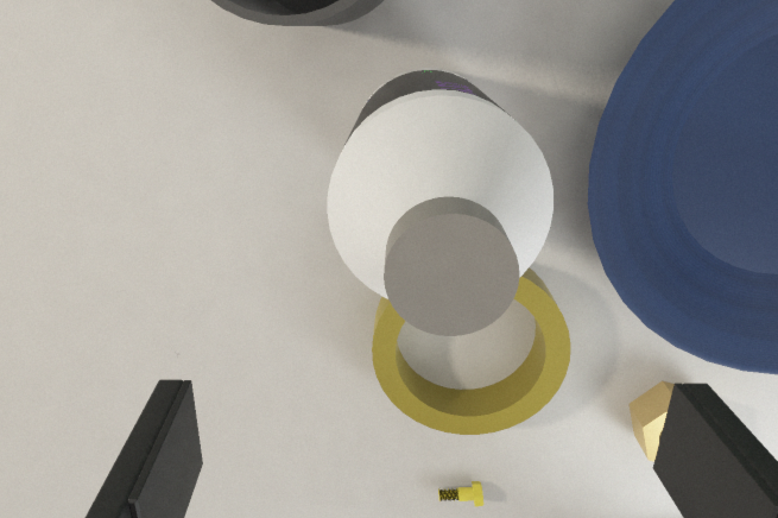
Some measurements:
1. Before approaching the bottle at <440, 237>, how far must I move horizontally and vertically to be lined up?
right by 0.7 cm, up by 1.2 cm
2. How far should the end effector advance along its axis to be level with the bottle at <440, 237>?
4.6 cm
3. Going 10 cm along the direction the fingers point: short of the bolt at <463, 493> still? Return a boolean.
true
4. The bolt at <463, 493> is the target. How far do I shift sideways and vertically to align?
right by 5.3 cm, down by 21.5 cm
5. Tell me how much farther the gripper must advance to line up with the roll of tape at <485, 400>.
18.7 cm
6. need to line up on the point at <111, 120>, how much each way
left by 13.8 cm, up by 0.3 cm
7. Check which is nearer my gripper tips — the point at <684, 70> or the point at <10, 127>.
the point at <684, 70>
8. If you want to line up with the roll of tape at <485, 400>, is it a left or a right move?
right
